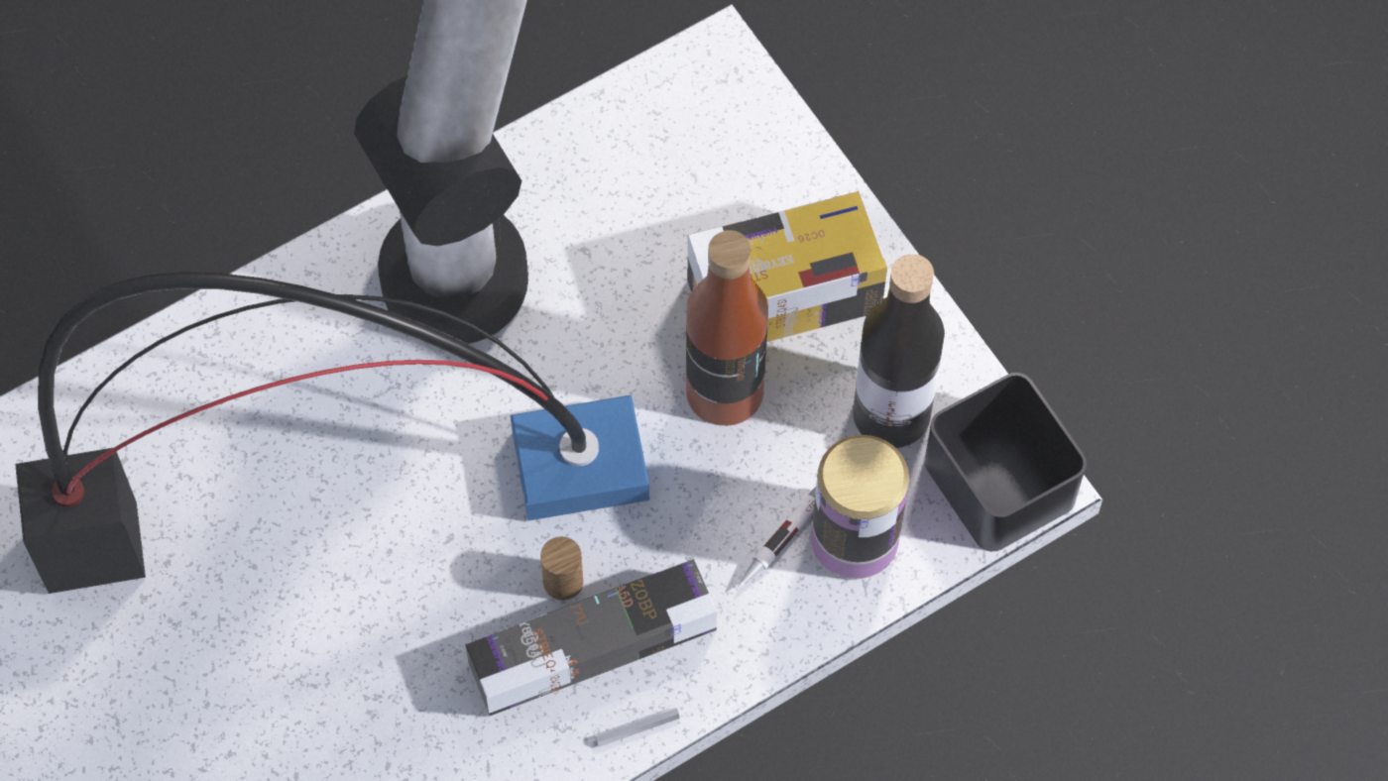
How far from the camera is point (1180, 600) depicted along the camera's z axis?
10.100 feet

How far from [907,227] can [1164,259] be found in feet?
0.881

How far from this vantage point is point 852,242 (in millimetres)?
2368

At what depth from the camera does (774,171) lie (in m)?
2.481

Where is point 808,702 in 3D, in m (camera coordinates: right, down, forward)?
(0.111, 0.303, 3.031)

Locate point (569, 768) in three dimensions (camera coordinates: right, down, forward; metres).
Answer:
(-0.090, 0.275, 2.266)

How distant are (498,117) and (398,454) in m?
0.997

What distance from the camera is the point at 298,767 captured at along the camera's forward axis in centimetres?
226.6

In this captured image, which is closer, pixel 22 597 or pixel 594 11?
pixel 22 597

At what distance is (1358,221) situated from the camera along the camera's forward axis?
3.262m

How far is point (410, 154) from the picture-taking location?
221.7 centimetres

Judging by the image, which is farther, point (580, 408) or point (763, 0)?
point (763, 0)

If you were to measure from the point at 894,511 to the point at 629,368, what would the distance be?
0.279m

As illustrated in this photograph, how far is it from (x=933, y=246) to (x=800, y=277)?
91.0cm

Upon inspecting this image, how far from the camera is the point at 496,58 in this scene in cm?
212.1

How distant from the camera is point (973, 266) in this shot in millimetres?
3238

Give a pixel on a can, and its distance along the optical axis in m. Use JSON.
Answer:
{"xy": [859, 505], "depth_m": 2.224}

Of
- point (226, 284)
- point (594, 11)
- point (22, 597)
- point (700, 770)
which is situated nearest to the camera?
point (226, 284)

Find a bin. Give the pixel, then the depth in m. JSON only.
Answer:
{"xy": [1004, 462], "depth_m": 2.370}
